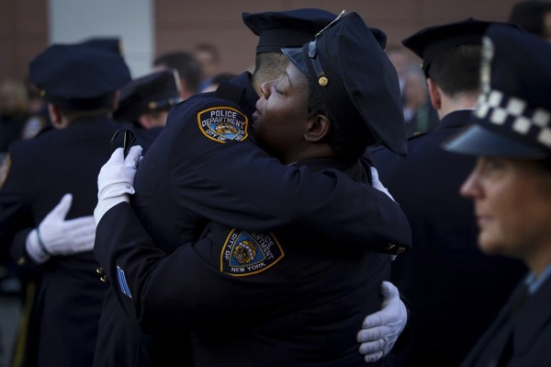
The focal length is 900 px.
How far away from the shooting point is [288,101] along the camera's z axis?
2318mm

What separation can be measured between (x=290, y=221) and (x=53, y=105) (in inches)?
86.7

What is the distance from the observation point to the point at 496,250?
5.65ft

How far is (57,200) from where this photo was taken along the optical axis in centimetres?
382

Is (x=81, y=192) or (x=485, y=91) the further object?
(x=81, y=192)

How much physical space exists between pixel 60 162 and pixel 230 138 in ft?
5.91

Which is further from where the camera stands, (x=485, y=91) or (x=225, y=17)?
(x=225, y=17)

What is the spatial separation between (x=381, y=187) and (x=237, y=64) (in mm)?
9040

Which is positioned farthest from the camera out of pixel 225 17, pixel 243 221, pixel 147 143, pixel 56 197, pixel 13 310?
pixel 225 17

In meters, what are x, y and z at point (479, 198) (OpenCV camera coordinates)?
(0.39, 0.03, 1.74)

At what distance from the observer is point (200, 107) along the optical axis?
2.29m

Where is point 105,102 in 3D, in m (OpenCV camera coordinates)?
(-0.76, -0.36, 4.00)

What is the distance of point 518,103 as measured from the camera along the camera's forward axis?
164 centimetres

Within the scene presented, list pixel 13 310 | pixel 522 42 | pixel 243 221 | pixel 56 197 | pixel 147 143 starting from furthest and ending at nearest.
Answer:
pixel 13 310 → pixel 56 197 → pixel 147 143 → pixel 243 221 → pixel 522 42

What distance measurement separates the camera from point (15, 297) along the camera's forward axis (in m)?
9.13

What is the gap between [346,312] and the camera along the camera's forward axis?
91.0 inches

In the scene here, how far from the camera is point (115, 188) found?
238 cm

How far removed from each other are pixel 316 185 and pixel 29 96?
7562 millimetres

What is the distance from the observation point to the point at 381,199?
89.4 inches

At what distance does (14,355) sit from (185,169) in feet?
8.42

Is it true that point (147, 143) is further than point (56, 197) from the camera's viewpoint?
No

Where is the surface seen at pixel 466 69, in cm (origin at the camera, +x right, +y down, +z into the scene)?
(69, -41, 325)

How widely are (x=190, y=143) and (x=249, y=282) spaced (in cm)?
38
